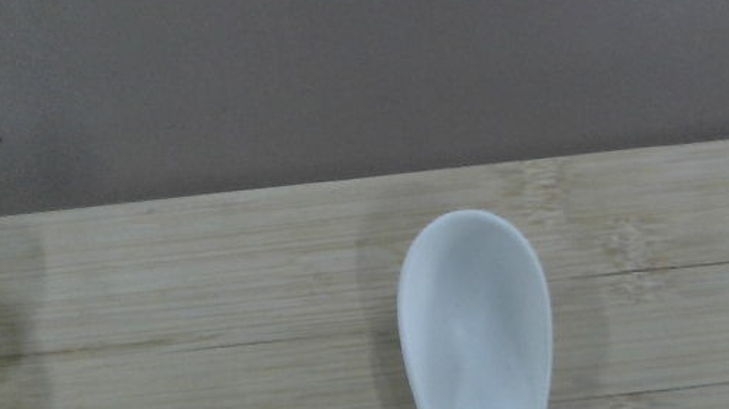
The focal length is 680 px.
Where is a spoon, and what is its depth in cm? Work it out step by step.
Location: (473, 297)
Edge pixels: (411, 387), (547, 387)
Size in pixels = 547 - 411 = 136 px
Actual size ≈ 3.3 cm
Depth = focal length × actual size / size in pixels = 680 × 3.3 / 136 = 16.5 cm
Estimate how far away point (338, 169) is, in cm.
20.0
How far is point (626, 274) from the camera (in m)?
0.178
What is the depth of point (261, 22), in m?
0.209
